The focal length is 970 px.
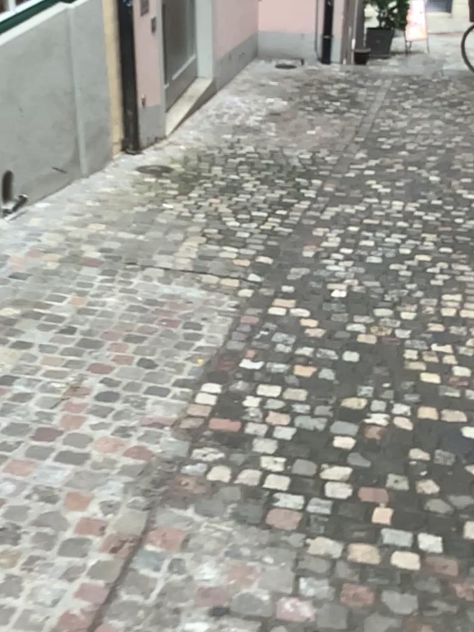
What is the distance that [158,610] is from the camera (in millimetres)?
2398

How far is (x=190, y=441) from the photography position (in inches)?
126

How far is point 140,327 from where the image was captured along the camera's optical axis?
13.3 ft

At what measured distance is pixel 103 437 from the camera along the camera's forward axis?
125 inches

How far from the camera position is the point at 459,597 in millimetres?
2505

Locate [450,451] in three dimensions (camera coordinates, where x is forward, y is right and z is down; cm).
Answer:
(323, 72, 46)

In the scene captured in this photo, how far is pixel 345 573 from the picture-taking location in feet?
8.44

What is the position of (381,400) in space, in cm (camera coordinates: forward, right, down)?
(354, 53, 31)

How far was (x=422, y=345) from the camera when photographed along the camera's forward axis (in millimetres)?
4019

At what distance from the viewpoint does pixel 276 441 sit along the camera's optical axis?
3.23 meters

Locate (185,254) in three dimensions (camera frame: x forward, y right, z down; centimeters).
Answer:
(493, -26, -31)

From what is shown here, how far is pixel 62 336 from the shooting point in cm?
390
